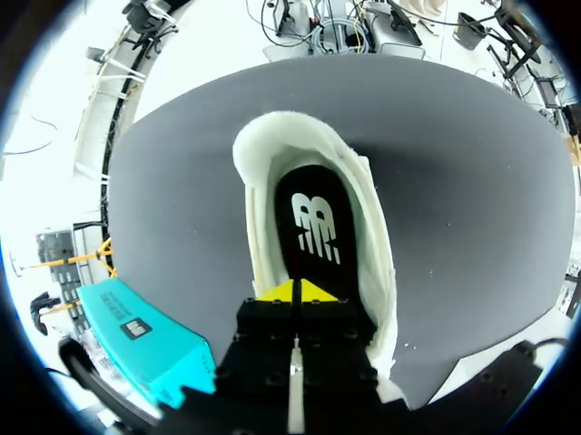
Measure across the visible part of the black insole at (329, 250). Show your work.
True size ≈ 5.4 cm
Endpoints: (284, 260), (355, 246)
Apparent size = √((355 − 284)² + (260 − 246)²) = 72 px
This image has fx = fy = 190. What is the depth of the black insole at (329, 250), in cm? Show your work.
Distance from the camera = focal length × true size / apparent size = 190 × 5.4 / 72 = 14.2 cm
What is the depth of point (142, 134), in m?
0.273
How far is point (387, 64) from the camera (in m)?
0.151
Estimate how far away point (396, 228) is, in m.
0.163
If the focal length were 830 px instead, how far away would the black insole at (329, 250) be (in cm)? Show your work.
Distance from the camera = focal length × true size / apparent size = 830 × 5.4 / 72 = 62.2 cm
